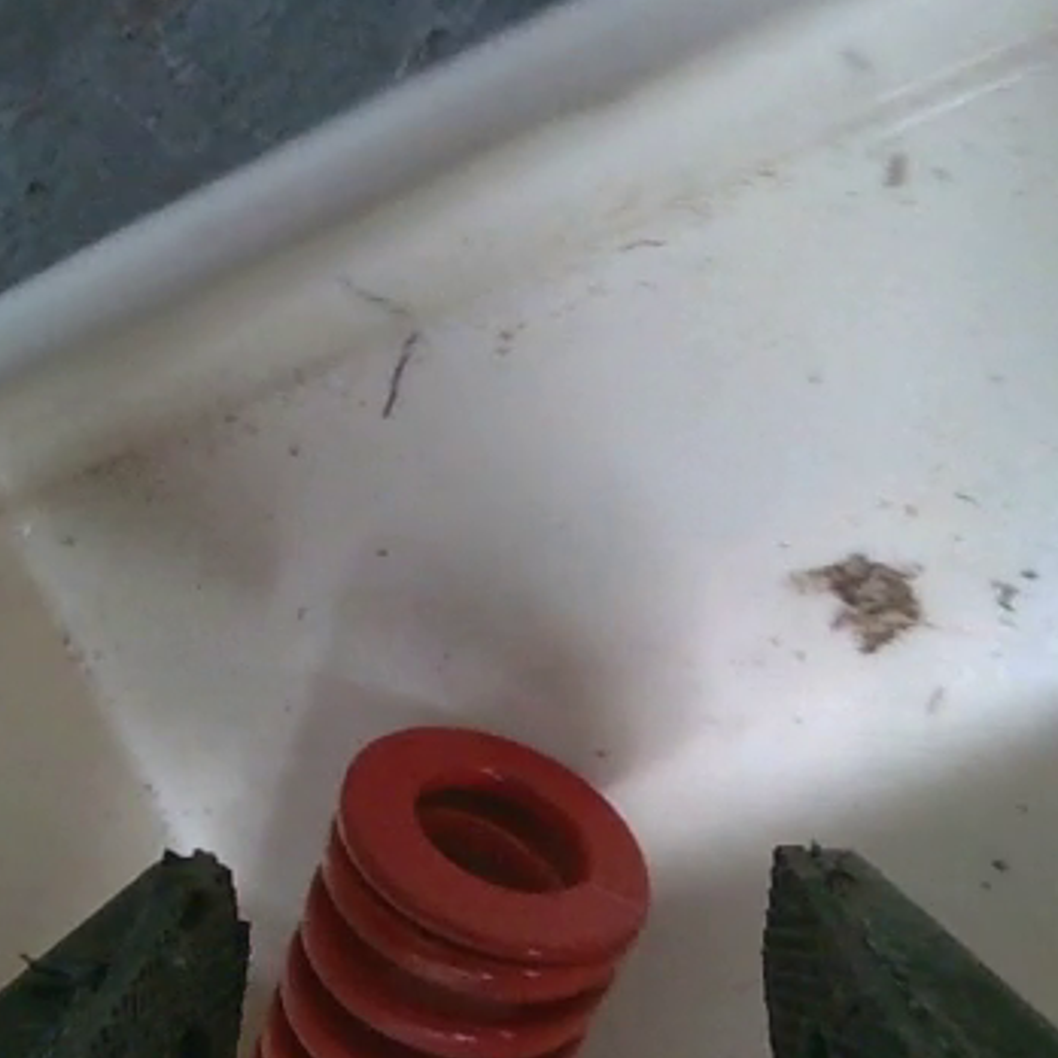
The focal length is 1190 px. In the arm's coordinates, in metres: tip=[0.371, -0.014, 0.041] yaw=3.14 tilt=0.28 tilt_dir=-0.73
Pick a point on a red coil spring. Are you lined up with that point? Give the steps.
Red coil spring: pixel (475, 913)
Going straight down, the gripper lands at: (536, 929)
Gap right in the picture ≈ -0.005 m
Gap up in the picture ≈ 0.001 m
Picture right, in the arm's axes = (cos(yaw), sin(yaw)) = (cos(3.14), sin(3.14)) = (-1.000, 0.002)
Picture up, in the arm's axes = (-sin(yaw), cos(yaw)) = (-0.002, -1.000)
Move = gap right × picture right + gap up × picture up = -0.005 × (-1.000, 0.002) + 0.001 × (-0.002, -1.000) = (0.005, -0.001) m
Target = tip + move = (0.371, -0.014) + (0.005, -0.001) = (0.376, -0.015) m
Length of the move = √(0.005² + (-0.001)²) = 0.005 m
Lined up (within 0.02 m)? 0.005 < 0.02, so yes
